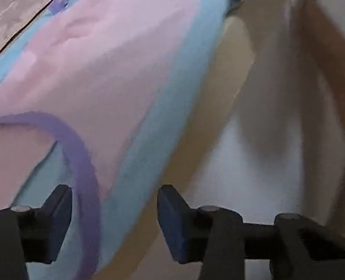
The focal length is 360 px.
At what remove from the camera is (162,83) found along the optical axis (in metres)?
0.215

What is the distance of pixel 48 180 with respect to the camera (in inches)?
8.10

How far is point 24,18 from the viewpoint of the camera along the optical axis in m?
0.417

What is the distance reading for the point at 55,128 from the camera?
230mm

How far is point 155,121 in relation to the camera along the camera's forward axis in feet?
0.660

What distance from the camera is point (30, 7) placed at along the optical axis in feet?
1.428

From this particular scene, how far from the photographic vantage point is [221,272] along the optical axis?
0.241 feet

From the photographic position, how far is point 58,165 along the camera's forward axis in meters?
0.209

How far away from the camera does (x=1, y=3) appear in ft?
1.820
